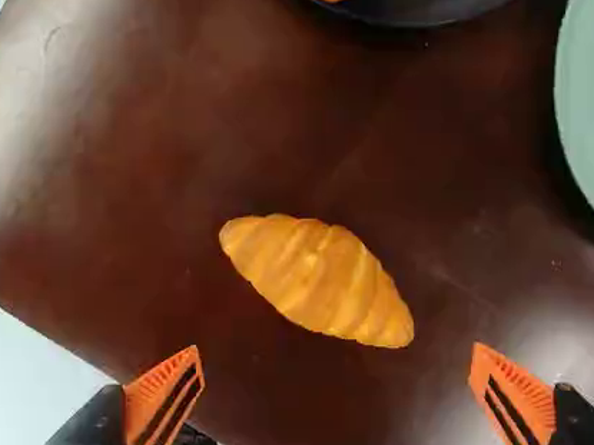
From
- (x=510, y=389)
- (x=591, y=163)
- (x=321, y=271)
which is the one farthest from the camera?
(x=591, y=163)

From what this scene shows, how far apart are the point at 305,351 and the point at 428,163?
6.46 inches

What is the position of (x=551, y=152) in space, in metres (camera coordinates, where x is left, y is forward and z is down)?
(-0.185, 0.242, -0.052)

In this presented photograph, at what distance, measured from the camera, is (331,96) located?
9.93 inches

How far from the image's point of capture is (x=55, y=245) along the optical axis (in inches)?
10.24

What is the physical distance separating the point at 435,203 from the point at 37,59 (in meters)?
0.284

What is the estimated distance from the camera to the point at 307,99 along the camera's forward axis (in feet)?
0.830

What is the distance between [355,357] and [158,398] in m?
0.152

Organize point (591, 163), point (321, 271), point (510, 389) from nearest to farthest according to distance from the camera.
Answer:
point (510, 389) < point (321, 271) < point (591, 163)

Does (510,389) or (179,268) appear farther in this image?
(179,268)

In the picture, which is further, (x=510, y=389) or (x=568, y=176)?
(x=568, y=176)

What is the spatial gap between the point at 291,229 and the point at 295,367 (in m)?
0.108

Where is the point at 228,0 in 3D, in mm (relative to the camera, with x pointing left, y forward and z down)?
(43, 257, -142)

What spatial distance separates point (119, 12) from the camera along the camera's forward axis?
0.261 m

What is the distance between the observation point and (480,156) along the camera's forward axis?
0.804ft

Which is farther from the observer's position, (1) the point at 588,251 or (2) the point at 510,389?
(1) the point at 588,251

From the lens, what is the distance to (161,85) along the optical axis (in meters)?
0.258

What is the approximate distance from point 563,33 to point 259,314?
0.911 ft

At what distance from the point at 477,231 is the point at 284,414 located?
0.202 metres

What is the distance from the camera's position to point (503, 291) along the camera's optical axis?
241 millimetres

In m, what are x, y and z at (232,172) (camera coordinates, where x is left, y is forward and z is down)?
(0.044, 0.255, -0.033)

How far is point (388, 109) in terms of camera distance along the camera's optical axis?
250 millimetres

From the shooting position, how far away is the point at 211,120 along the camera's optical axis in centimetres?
25.6
